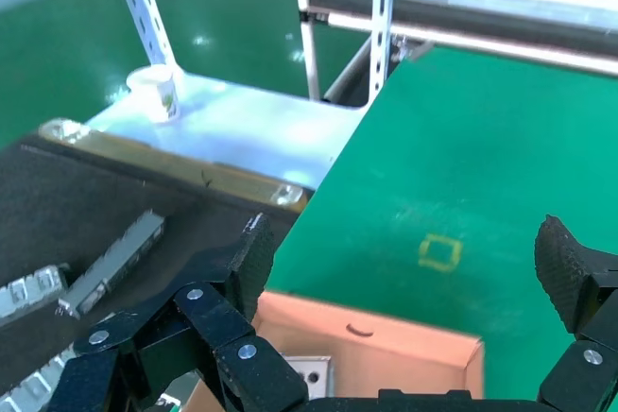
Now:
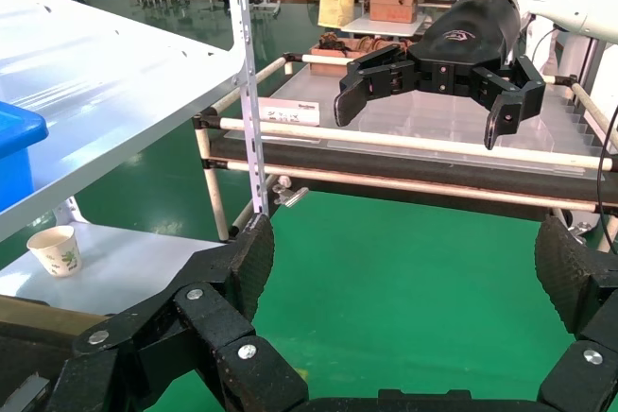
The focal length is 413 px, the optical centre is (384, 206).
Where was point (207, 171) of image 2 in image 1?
[304, 25]
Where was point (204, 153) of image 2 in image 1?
[303, 2]
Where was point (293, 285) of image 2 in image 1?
[431, 146]
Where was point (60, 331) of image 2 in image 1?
[168, 173]
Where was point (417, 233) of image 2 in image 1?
[578, 103]
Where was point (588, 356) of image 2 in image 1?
on the gripper
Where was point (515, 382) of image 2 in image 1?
out of view
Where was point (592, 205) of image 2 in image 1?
out of view
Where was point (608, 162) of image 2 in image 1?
out of view
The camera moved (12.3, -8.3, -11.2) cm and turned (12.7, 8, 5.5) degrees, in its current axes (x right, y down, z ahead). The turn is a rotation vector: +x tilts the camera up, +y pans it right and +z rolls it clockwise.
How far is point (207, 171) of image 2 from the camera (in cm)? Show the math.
Same point in image 1: (304, 25)
Lens distortion: small
With the camera's turn undone = (304, 25) rotated by (-12.7, -8, -5.5) degrees = (237, 132)
Parallax in y = 132 - 171 = -39 px
Pixels from centre = 132 - 206 = -74 px
Depth = (focal length * move down - pixels from centre * move ahead) / parallax = (413 * (-8.3) - (-74) * (-11.2)) / (-39) = (-3427.9 - 828.8) / (-39) = -4256.7 / (-39) = 109.1 cm
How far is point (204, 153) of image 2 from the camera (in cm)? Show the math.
Same point in image 1: (303, 2)
Lens distortion: small
With the camera's turn undone = (303, 2) rotated by (-12.7, -8, -5.5) degrees = (235, 111)
Parallax in y = 111 - 153 = -42 px
Pixels from centre = 111 - 206 = -95 px
Depth = (focal length * move down - pixels from centre * move ahead) / parallax = (413 * (-8.3) - (-95) * (-11.2)) / (-42) = (-3427.9 - 1064) / (-42) = -4491.9 / (-42) = 106.9 cm
